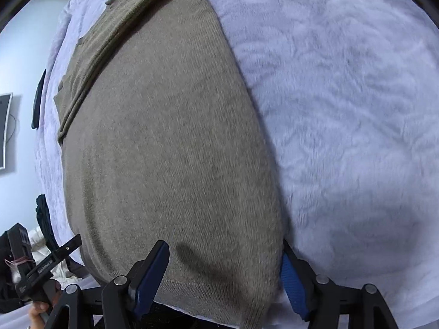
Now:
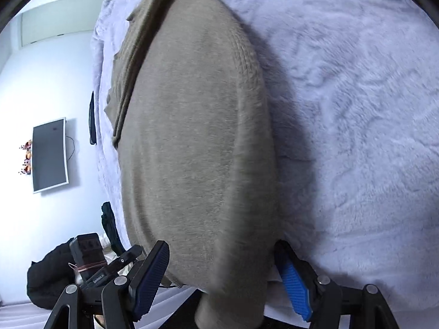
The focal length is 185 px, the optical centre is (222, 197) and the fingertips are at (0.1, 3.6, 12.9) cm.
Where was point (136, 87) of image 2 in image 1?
[97, 84]
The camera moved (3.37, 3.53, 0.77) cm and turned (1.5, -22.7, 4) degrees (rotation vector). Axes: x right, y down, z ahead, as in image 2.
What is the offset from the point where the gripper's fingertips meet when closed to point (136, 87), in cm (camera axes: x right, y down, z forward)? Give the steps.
Match in image 1: (97, 84)
Lens distortion: too large to triangulate
Depth ≈ 22.5 cm
Right of the camera ≈ -13.3 cm
Down from the camera ≈ -17.0 cm
From the fingertips = (right, down, depth) − fingertips = (-13.3, -17.0, 22.5) − (0.1, 3.6, 12.9) = (-13.4, -20.6, 9.6) cm
If I closed now, would that point be between the fingertips? no
